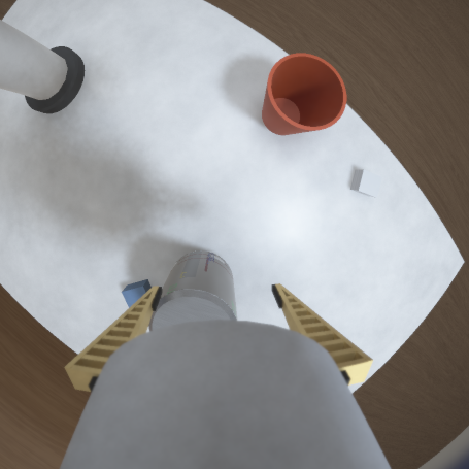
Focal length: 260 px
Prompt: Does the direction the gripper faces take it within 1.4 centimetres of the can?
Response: Nope.

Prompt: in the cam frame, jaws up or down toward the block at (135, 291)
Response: down

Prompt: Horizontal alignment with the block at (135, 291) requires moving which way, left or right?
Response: left

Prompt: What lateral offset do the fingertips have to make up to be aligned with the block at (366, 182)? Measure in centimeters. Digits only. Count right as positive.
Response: +17.0

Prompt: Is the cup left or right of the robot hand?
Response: right

